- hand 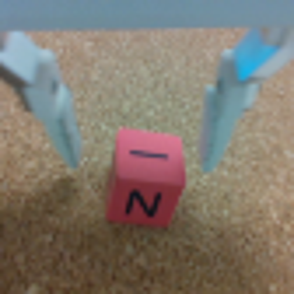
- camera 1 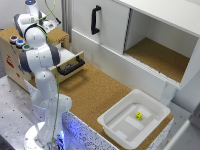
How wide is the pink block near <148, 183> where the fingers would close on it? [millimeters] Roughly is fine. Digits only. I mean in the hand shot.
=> 33
